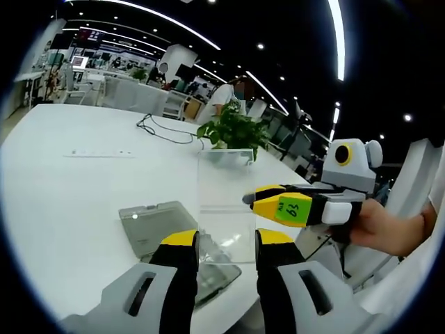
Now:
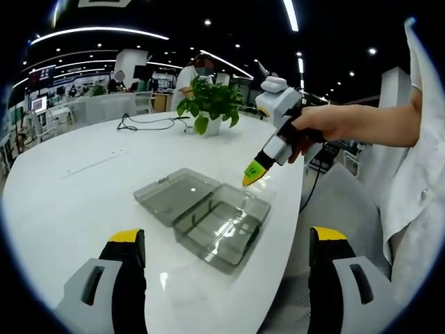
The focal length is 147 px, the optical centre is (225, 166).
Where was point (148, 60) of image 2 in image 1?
[195, 63]
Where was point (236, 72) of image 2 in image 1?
[273, 103]
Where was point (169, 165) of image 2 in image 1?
[167, 188]
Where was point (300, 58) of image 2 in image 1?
[337, 108]
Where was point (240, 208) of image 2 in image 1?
[212, 262]
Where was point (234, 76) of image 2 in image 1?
[271, 106]
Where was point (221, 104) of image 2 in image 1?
[242, 140]
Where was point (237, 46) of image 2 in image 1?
[282, 78]
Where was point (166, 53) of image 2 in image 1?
[214, 62]
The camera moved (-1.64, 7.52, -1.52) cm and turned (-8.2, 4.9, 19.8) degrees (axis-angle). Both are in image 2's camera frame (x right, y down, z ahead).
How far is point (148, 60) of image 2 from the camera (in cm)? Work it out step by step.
Match in image 1: (195, 63)
Lens distortion: too large to triangulate
Estimated depth ≈ 377.1 cm
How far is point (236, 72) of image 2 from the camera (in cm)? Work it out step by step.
Match in image 1: (273, 103)
Lens distortion: too large to triangulate
Estimated depth ≈ 457.8 cm
